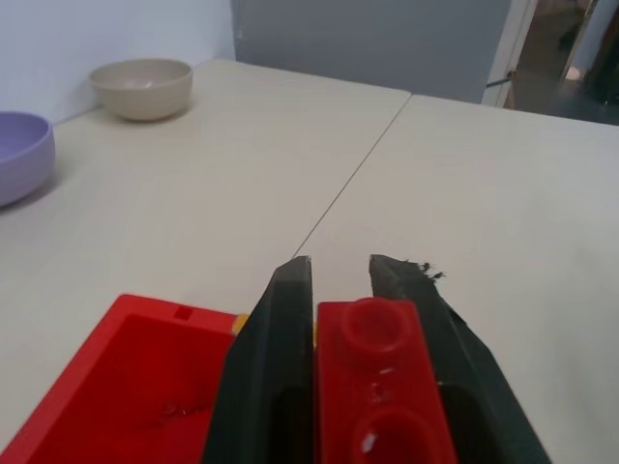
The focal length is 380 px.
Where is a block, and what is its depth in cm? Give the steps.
Location: (386, 391)
Endpoints: (316, 381), (434, 380)
Size in the image = √((434 − 316)² + (381 − 380)²) = 118 px
Physical size ≈ 1.8 cm
Depth = focal length × physical size ÷ size in the image = 380 × 1.8 ÷ 118 = 5.8 cm
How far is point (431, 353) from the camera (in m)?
0.064
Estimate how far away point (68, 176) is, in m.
0.404
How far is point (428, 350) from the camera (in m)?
0.065
